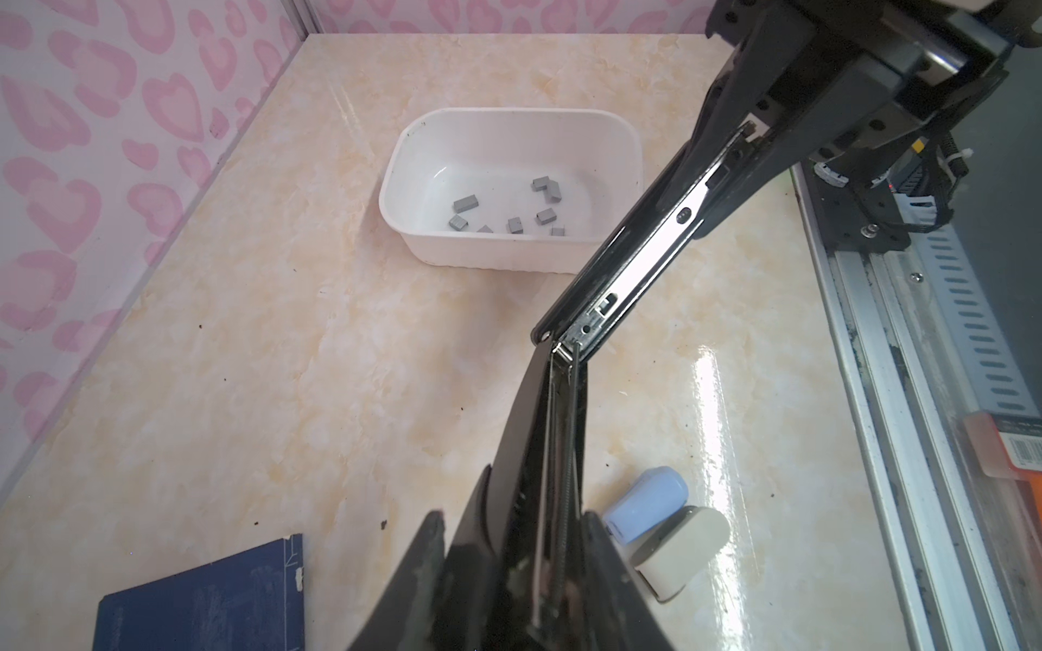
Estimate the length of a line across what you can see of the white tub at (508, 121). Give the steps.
Physical span ≈ 16.7 cm
Edge pixels: (509, 269), (513, 108)
Apparent span = √((513 − 509)² + (269 − 108)²) = 161 px
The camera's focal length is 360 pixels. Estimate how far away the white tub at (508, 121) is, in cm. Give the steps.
Depth = focal length × physical span ÷ apparent span = 360 × 16.7 ÷ 161 = 37.3 cm
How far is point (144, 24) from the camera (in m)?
0.421
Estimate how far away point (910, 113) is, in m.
0.151
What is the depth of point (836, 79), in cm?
13.9
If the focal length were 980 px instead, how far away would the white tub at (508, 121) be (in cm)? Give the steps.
Depth = focal length × physical span ÷ apparent span = 980 × 16.7 ÷ 161 = 101.7 cm
